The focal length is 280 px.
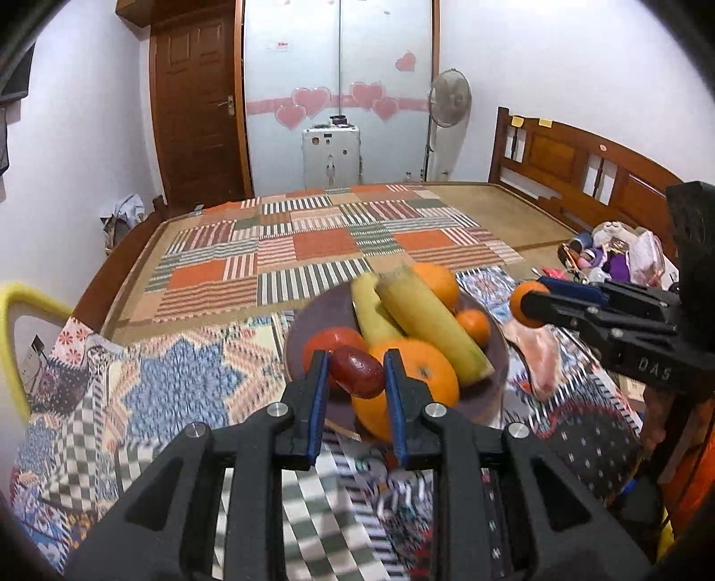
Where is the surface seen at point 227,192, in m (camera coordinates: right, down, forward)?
(-1.267, -0.928, 2.335)

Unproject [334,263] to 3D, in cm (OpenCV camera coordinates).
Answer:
(-6.4, -6.8, 72.7)

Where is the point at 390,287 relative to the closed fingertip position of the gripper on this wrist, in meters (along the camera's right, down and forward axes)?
(0.025, -0.036, 0.081)

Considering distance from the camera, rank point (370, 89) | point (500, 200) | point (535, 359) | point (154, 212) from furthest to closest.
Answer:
point (370, 89) → point (500, 200) → point (154, 212) → point (535, 359)

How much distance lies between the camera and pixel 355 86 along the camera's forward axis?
5.341 ft

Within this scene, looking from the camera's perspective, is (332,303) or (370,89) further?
(370,89)

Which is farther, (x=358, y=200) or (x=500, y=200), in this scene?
(x=500, y=200)

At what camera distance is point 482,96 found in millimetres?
1374

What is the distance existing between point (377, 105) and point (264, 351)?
2.112m

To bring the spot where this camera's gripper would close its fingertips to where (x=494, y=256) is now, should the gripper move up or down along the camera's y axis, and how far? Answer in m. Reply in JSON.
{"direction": "up", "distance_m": 0.135}

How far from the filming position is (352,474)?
159 mm

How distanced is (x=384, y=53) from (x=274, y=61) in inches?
31.98

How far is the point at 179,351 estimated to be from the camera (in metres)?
0.245

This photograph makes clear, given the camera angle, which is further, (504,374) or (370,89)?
(370,89)

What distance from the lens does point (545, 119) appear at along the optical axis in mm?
982

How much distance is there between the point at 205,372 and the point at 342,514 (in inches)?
7.00

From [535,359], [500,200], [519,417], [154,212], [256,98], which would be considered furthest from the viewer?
[256,98]

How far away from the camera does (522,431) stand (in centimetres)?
6.3

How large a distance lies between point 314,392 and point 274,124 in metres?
2.063

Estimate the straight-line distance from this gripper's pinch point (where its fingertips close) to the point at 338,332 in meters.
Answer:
0.067

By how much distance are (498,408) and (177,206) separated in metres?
2.936

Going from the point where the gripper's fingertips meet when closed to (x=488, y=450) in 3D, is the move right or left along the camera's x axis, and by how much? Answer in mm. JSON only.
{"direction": "right", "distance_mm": 37}

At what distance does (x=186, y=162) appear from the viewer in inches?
79.18

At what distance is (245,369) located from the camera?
0.234 metres

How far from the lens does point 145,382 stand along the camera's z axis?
20.7 cm

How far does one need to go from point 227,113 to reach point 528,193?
2454 mm

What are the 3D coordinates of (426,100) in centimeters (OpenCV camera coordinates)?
(54.9, -153.5, 181.2)
